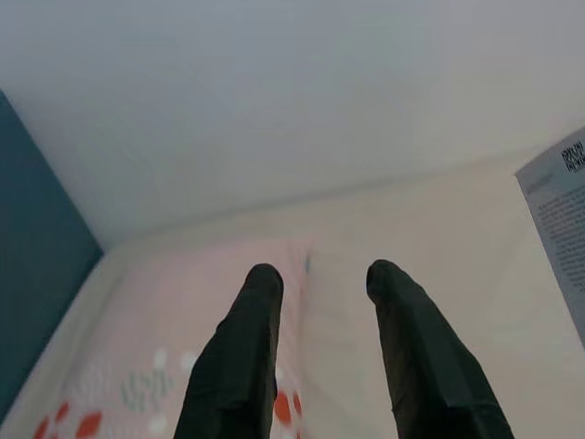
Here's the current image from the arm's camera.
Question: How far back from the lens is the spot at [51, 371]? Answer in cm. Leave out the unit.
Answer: 67.5

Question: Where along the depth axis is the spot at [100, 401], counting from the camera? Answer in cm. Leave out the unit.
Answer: 41.1

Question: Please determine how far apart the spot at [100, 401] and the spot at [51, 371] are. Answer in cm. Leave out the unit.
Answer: 35.1

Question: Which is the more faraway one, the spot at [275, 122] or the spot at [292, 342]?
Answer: spot at [275, 122]

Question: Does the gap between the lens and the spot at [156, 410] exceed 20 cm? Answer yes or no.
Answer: Yes

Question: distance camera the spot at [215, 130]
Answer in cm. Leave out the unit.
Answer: 85.3

